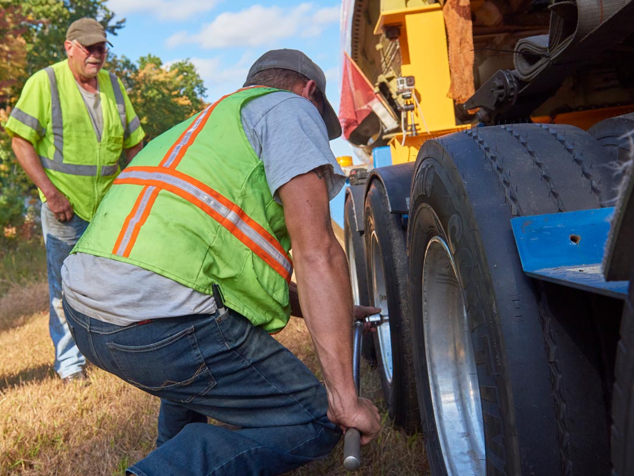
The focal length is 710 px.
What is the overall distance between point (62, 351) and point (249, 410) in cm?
272

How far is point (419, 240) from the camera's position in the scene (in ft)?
7.03

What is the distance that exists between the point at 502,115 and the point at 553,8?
76 cm

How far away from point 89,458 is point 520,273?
7.33 ft

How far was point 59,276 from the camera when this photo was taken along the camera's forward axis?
4.45 metres

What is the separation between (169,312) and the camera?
6.40ft

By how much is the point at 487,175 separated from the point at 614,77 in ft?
5.84

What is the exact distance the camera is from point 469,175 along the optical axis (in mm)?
1707

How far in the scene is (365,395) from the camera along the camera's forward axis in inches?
144

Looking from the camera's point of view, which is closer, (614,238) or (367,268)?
(614,238)

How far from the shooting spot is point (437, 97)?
3524mm

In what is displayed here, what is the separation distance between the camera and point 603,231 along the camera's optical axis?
1475 mm

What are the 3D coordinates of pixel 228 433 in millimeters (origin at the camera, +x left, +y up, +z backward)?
(255, -561, -2033)

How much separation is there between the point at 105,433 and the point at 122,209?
1661 millimetres

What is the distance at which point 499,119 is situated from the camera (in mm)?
2629

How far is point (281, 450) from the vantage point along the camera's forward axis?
2.06 metres

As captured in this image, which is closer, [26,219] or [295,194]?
[295,194]

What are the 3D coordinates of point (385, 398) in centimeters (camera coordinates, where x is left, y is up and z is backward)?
(-32, -76, -343)

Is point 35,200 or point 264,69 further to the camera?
point 35,200

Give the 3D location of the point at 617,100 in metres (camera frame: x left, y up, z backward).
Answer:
(-1.25, 0.58, -3.19)

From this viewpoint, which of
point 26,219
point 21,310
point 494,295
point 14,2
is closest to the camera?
point 494,295

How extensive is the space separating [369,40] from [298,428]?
129 inches

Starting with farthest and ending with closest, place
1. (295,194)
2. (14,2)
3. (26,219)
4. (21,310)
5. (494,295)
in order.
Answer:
(14,2) > (26,219) > (21,310) > (295,194) > (494,295)
